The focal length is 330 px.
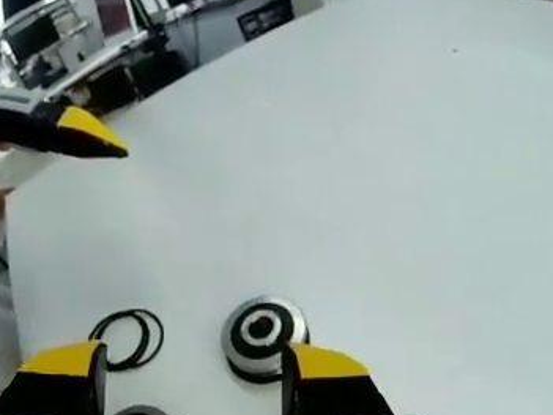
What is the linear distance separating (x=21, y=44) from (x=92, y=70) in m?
3.07

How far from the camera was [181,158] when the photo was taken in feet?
1.14

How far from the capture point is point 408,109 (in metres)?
0.31

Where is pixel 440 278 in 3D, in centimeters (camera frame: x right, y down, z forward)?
(9.4, 4.0, 16.9)

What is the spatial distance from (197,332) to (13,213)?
38.0cm

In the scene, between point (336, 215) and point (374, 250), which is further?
point (336, 215)

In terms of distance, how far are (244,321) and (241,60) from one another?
1.831 feet

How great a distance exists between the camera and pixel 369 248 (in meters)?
0.20

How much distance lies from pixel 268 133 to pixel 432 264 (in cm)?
22.0

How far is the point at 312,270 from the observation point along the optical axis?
0.649 ft

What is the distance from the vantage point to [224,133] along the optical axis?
0.37 m

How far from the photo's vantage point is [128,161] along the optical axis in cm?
38.0

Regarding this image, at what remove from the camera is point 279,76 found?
1.532ft

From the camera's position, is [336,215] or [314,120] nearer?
[336,215]

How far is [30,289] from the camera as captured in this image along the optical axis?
234 mm

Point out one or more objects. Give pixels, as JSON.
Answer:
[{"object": "rings", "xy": [126, 338]}]

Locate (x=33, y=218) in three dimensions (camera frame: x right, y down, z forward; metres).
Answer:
(-0.299, 0.020, 0.337)

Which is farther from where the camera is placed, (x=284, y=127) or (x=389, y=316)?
(x=284, y=127)
